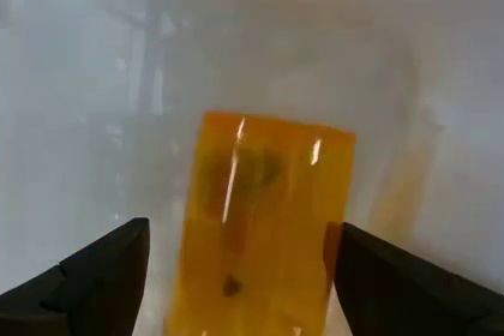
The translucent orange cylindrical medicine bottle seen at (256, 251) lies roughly 9 millimetres from the fingertips.
